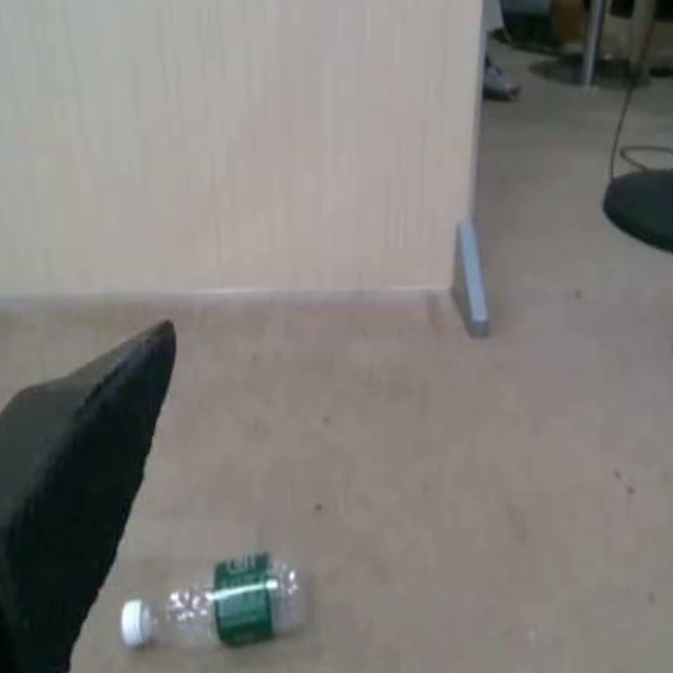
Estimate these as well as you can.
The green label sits 54 cm from the camera.
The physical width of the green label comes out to 5 cm.
